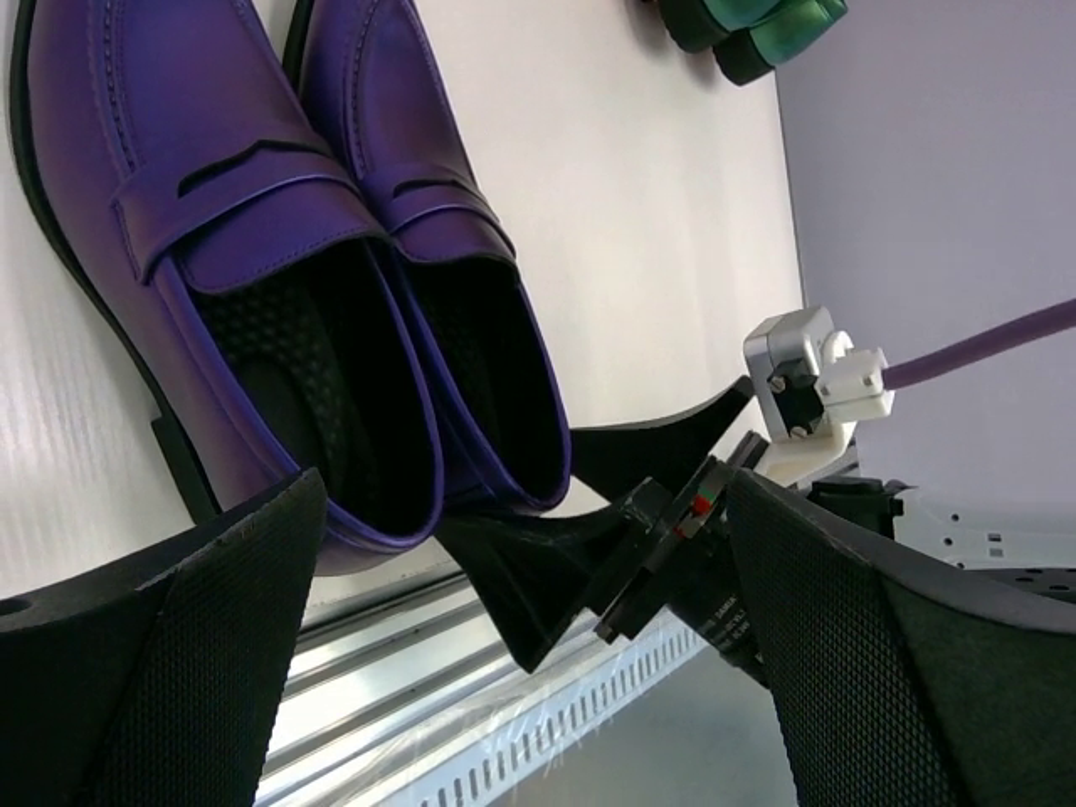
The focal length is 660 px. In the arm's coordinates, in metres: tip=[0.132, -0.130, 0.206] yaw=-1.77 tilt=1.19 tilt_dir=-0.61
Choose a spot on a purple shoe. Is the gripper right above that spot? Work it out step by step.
Purple shoe: pixel (360, 66)
Going straight down, the gripper lands at: (208, 495)
Error right in the image ≈ 0.035 m
Error up in the image ≈ 0.196 m
Image right, in the arm's axes = (cos(yaw), sin(yaw)) = (cos(-1.77), sin(-1.77)) = (-0.198, -0.980)
Image up, in the arm's axes = (-sin(yaw), cos(yaw)) = (0.980, -0.198)
Move = error right * image right + error up * image up = 0.035 * (-0.198, -0.980) + 0.196 * (0.980, -0.198) = (0.185, -0.073) m
Goal = tip + move = (0.132, -0.130) + (0.185, -0.073) = (0.317, -0.203) m
Length of the move = sqrt(0.185^2 + (-0.073)^2) = 0.199 m
Lined up (within 0.02 m)? 0.199 >= 0.02, so no
